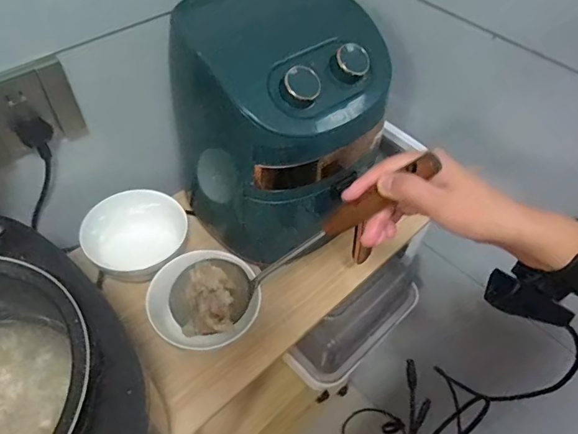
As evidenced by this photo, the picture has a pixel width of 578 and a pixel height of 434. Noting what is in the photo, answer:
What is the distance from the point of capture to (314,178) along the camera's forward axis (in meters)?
0.52

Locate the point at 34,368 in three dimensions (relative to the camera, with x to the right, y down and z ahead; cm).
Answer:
(-23.0, 13.7, 39.5)

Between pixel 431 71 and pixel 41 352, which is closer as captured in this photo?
pixel 41 352

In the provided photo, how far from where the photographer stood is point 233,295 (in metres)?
0.49

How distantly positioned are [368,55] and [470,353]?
63.1cm

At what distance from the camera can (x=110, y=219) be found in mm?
544

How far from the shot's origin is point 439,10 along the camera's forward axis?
21.65 inches

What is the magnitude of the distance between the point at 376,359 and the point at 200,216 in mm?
628

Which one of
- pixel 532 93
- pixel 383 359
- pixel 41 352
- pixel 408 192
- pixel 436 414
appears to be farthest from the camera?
pixel 383 359

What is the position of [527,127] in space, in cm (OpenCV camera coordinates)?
(32.1, -12.0, 58.9)

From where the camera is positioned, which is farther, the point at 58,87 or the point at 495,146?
the point at 495,146

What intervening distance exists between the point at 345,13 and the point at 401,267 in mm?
445

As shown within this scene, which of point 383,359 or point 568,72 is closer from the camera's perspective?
point 568,72

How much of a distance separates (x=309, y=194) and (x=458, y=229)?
0.22m

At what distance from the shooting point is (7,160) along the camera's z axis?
454 millimetres

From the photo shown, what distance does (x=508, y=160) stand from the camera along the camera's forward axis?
64.9 cm

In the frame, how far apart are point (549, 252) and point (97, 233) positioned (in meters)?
0.47

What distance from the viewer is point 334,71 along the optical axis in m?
0.47

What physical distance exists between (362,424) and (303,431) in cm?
28.6

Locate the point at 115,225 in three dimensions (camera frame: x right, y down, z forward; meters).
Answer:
(-0.217, 0.011, 0.547)

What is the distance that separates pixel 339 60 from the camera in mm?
447

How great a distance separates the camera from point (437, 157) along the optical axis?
33.6 centimetres

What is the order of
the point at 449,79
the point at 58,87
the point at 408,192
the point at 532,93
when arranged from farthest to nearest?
1. the point at 449,79
2. the point at 532,93
3. the point at 58,87
4. the point at 408,192
